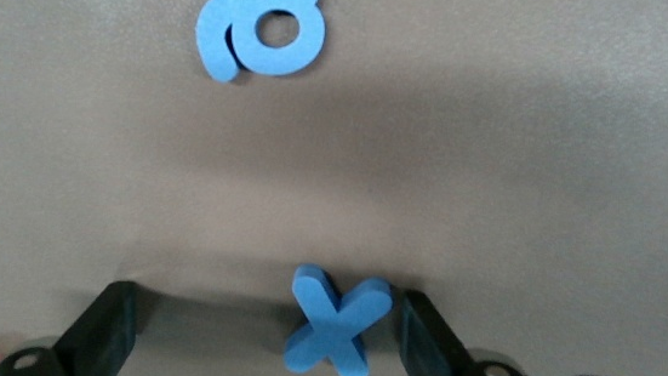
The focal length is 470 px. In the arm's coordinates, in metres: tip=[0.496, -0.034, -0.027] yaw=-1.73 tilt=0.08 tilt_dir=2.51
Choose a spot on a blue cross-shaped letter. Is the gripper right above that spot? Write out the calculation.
Blue cross-shaped letter: pixel (334, 328)
Going straight down, the gripper lands at: (268, 310)
Gap right in the image ≈ 0.022 m
Gap up in the image ≈ 0.010 m, ignoring height (the point only appears below the landing spot because of the viewpoint)
Image right, in the arm's axes = (cos(yaw), sin(yaw)) = (cos(-1.73), sin(-1.73)) = (-0.159, -0.987)
Image up, in the arm's axes = (-sin(yaw), cos(yaw)) = (0.987, -0.159)
Move = gap right * image right + gap up * image up = 0.022 * (-0.159, -0.987) + 0.010 * (0.987, -0.159) = (0.006, -0.023) m
Target = tip + move = (0.496, -0.034) + (0.006, -0.023) = (0.502, -0.057) m
Distance to move = sqrt(0.006^2 + (-0.023)^2) = 0.024 m
Lined up (within 0.02 m)? 0.024 >= 0.02, so no
